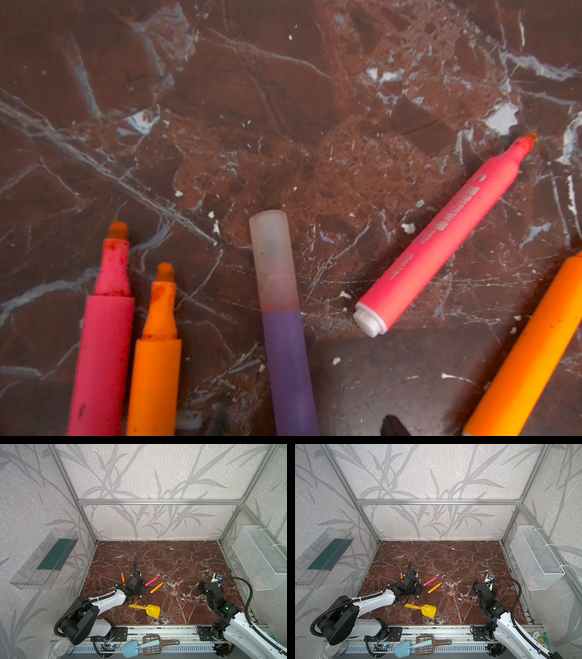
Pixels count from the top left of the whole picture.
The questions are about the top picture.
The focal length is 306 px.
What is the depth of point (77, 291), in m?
0.115
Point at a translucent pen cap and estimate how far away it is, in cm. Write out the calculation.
Pixel: (272, 258)
Edge pixels: (266, 211), (280, 310)
Size in pixels = sqrt((280 - 266)**2 + (310 - 211)**2) = 100 px
True size ~ 3.6 cm
Depth = focal length * true size / size in pixels = 306 * 3.6 / 100 = 11.0 cm
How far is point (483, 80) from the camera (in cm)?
15.8
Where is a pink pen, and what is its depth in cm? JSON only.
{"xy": [98, 366], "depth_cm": 10.1}
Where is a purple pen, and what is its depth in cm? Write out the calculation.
Pixel: (292, 389)
Edge pixels: (268, 375), (310, 370)
Size in pixels = sqrt((310 - 268)**2 + (375 - 370)**2) = 42 px
True size ~ 1.5 cm
Depth = focal length * true size / size in pixels = 306 * 1.5 / 42 = 10.9 cm
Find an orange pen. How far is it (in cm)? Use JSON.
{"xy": [150, 389], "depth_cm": 10.3}
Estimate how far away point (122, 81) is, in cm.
13.0
